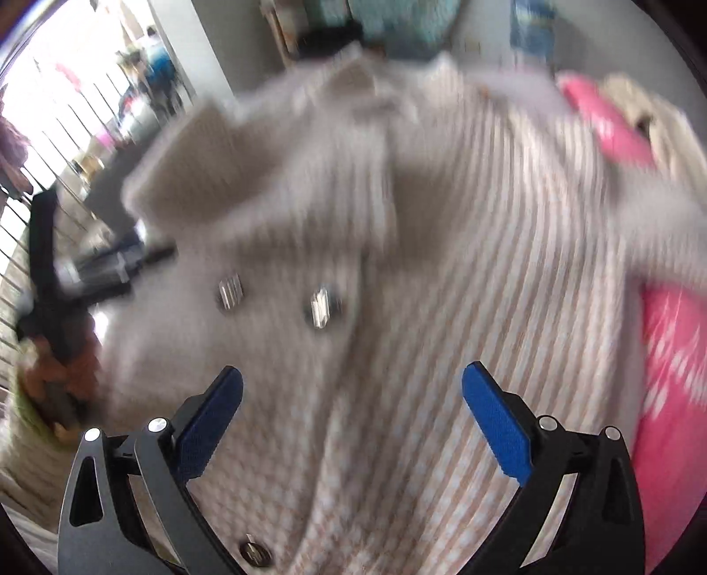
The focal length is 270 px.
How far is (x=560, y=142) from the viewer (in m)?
0.20

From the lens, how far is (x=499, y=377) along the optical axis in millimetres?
124

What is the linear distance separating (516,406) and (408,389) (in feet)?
0.24

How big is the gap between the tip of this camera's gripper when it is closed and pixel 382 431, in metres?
0.04

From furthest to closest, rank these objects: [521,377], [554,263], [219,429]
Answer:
[554,263] > [521,377] > [219,429]

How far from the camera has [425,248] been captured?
184mm

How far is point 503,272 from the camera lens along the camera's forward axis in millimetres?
156

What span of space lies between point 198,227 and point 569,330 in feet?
1.06

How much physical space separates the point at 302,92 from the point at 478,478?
47.3 cm

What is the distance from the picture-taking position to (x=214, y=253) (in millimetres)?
225

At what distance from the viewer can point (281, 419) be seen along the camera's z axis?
15.0 centimetres

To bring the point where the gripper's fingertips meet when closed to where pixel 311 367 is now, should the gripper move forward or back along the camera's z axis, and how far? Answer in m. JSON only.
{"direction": "forward", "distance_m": 0.030}

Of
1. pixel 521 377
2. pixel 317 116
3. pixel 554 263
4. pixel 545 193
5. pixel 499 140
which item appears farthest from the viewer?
pixel 317 116

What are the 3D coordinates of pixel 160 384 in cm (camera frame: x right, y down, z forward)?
(-16.2, 7.8, 18.0)

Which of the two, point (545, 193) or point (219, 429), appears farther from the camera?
point (545, 193)

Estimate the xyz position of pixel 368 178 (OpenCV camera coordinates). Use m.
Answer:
(0.015, -0.100, 0.224)

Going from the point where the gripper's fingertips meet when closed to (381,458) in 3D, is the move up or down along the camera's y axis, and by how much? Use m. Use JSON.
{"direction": "down", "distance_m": 0.051}

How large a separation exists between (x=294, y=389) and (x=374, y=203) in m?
0.15

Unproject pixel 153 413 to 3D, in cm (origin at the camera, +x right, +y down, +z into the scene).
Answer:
(-16.9, 10.3, 17.0)

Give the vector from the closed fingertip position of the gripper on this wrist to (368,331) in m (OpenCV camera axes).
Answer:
(0.009, -0.014, 0.031)

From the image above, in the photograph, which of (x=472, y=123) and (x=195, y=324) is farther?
(x=472, y=123)

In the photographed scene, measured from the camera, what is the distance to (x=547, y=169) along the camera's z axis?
7.00 inches

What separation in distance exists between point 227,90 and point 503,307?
1.69 meters

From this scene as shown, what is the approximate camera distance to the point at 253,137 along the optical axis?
30.4 cm

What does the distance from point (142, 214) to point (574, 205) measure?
39.2 centimetres

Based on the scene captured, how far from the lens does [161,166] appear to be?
0.650 ft

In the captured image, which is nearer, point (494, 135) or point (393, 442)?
point (393, 442)
